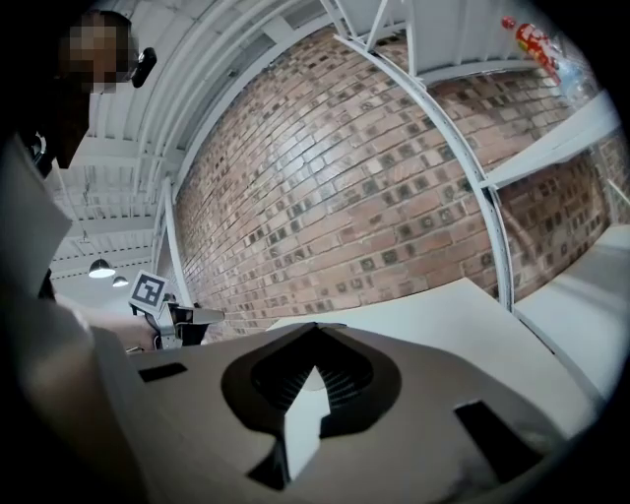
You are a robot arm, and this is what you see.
### Estimate the distance from the camera to the spot at pixel [213, 250].
1.035 m

### So how much further back is the spot at pixel [213, 336] than the spot at pixel [402, 165], then?
0.965 m

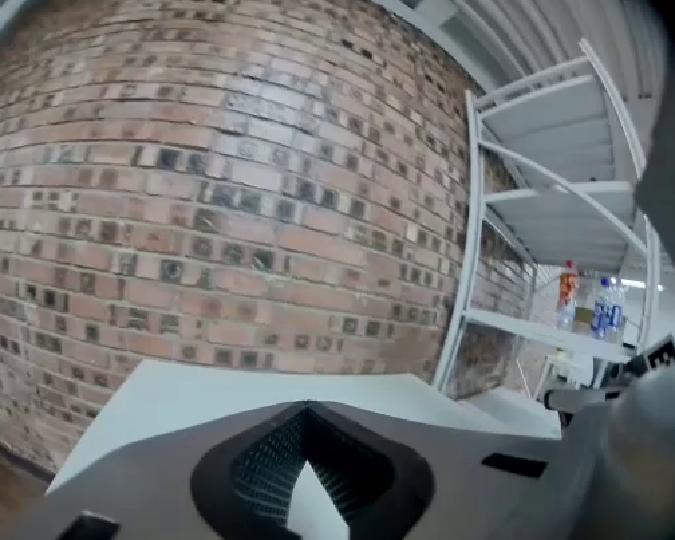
### Estimate the distance from the camera to the spot at pixel [481, 322].
0.652 m

### So how much further back is the spot at pixel [480, 382] than the spot at pixel [205, 296], then?
0.556 m

